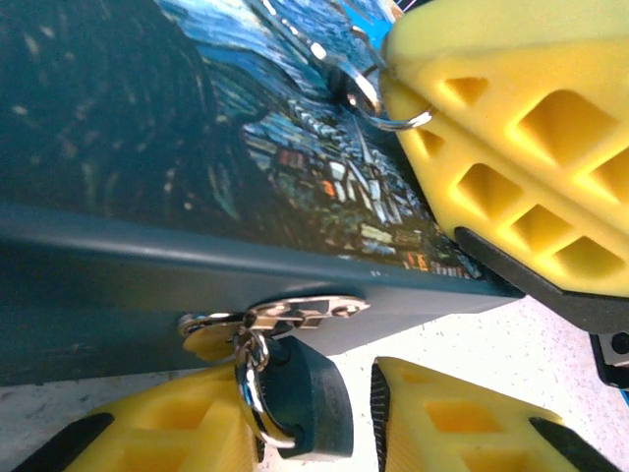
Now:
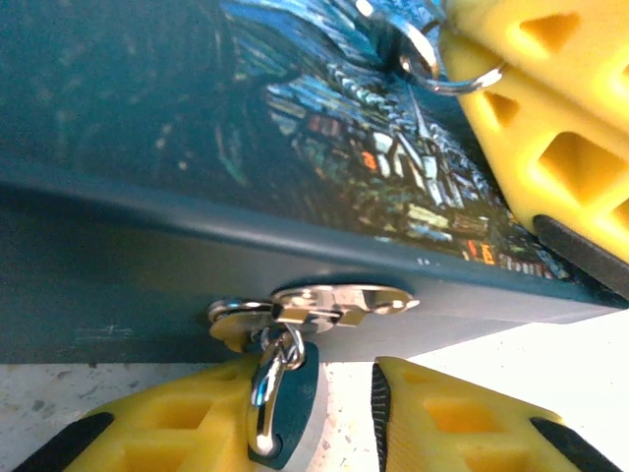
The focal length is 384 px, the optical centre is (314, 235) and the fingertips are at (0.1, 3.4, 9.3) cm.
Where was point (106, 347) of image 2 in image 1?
[62, 365]
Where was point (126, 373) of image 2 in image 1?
[75, 388]
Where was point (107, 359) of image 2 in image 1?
[56, 377]
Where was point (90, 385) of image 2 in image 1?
[38, 404]
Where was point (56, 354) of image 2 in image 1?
[4, 377]
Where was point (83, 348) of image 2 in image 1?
[36, 367]
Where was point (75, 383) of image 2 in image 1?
[20, 402]
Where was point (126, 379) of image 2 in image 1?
[76, 394]
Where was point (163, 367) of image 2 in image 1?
[114, 379]
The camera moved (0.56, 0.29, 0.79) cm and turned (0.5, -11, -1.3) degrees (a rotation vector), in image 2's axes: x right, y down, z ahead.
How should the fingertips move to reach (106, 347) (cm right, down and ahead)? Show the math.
Match in image 1: (62, 365)
Lens distortion: small
With the camera's turn undone = (62, 365) rotated by (-0.5, 11, 1.3) degrees = (154, 351)
Disparity in x = 154 - 106 = 48 px
Pixels from centre = 154 - 314 = -160 px
Depth = (focal length * move right - pixels from centre * move ahead) / disparity = (384 * 0.56 - (-160) * 0.79) / 48 = (215.04 - (-126.4)) / 48 = 341.44 / 48 = 7.1 cm
Right of the camera = (x - centre x) * depth / focal length = (106 - 314) * 7.1 / 384 = -3.8 cm
Down from the camera = (y - centre y) * depth / focal length = (347 - 235) * 7.1 / 384 = 2.1 cm
Offset = (right, down, depth) - fingertips = (-3.8, 2.1, 7.1) - (0.1, 3.4, 9.3) = (-3.9, -1.3, -2.2) cm
If I closed now, would that point be between the fingertips? no
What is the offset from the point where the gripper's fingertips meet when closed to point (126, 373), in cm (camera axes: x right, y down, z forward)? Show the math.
Match in image 1: (75, 388)
Lens distortion: small
With the camera's turn undone = (75, 388) rotated by (-0.5, 11, 1.3) degrees = (164, 373)
Disparity in x = 164 - 126 = 38 px
Pixels from centre = 164 - 314 = -150 px
Depth = (focal length * move right - pixels from centre * move ahead) / disparity = (384 * 0.56 - (-150) * 0.79) / 38 = (215.04 - (-118.5)) / 38 = 333.54 / 38 = 8.8 cm
Right of the camera = (x - centre x) * depth / focal length = (126 - 314) * 8.8 / 384 = -4.3 cm
Down from the camera = (y - centre y) * depth / focal length = (373 - 235) * 8.8 / 384 = 3.2 cm
Offset = (right, down, depth) - fingertips = (-4.3, 3.2, 8.8) - (0.1, 3.4, 9.3) = (-4.4, -0.2, -0.5) cm
If I closed now, would that point be between the fingertips? maybe
